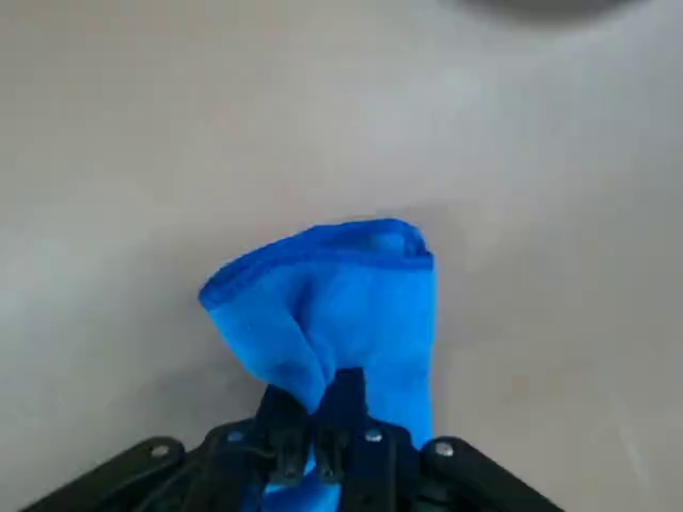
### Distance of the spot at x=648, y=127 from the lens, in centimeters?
Approximately 19.6 cm.

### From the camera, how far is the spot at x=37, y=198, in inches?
7.3 in from the camera.

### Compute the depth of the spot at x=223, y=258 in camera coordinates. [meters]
0.193 m, roughly.

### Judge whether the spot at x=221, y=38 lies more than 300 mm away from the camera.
no

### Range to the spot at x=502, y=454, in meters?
I'd estimate 0.214 m.

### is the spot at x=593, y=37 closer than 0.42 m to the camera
yes

